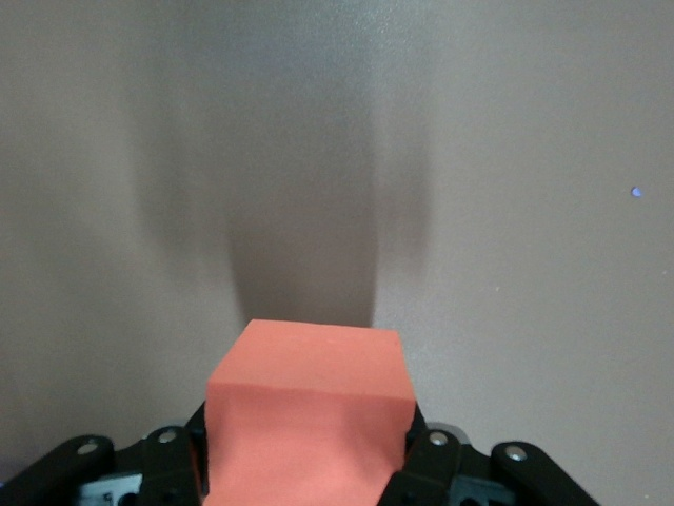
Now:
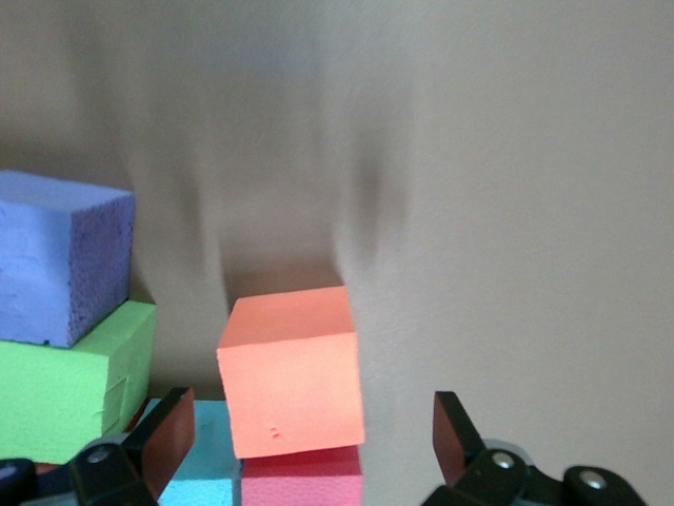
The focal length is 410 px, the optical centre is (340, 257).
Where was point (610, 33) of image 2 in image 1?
[469, 340]
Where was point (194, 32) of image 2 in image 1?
[91, 366]
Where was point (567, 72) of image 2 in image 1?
[432, 374]
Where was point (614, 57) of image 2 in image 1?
[477, 359]
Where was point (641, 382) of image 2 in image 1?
out of view
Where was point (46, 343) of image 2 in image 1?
out of view
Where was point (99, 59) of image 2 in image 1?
[16, 391]
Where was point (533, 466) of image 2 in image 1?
on the gripper
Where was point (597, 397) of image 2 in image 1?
out of view
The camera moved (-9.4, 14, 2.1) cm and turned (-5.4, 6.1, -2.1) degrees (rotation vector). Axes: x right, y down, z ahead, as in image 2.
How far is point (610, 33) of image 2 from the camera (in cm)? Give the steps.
In image 1: (469, 340)
Lens distortion: small
With the camera's turn undone = (469, 340) rotated by (5.4, -6.1, 2.1) degrees = (419, 302)
Shift in y = 302 - 33 = 269 px
Pixels from centre = 302 - 257 = 45 px
Depth = (focal length · move down - pixels from centre · move ahead) / shift = (410 · 14 - 45 · 2.1) / 269 = (5740 - 94.5) / 269 = 5645.5 / 269 = 21.0 cm
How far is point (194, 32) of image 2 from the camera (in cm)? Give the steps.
In image 1: (91, 366)
Lens distortion: small
With the camera's turn undone = (91, 366) rotated by (5.4, -6.1, 2.1) degrees = (29, 322)
Shift in y = 322 - 32 = 290 px
Pixels from centre = 322 - 257 = 65 px
Depth = (focal length · move down - pixels from centre · move ahead) / shift = (410 · 14 - 65 · 2.1) / 290 = (5740 - 136.5) / 290 = 5603.5 / 290 = 19.3 cm
